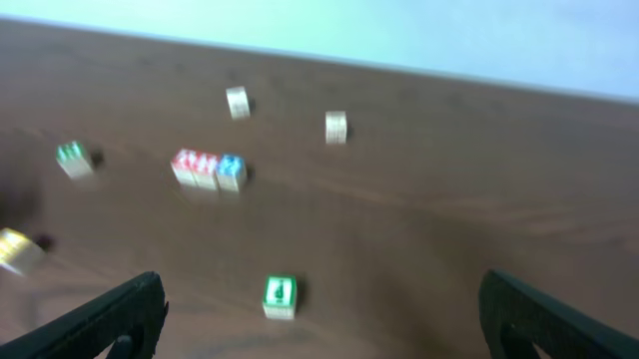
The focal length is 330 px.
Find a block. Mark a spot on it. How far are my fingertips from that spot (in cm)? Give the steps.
Where the fingertips would meet: at (315, 297), depth ≈ 9.5 cm
Block: at (278, 300), depth ≈ 30.9 cm
Forward = object depth - fingertip depth = 30.9 - 9.5 = 21.4 cm
Right of the fingertips ≈ -3.6 cm
Down from the fingertips ≈ 8.2 cm
Distance = √(forward² + right² + down²) = √(21.4² + (-3.6)² + 8.2²) = 23.2 cm
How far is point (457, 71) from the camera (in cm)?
64.3
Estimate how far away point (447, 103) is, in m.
0.575
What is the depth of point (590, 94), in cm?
60.6
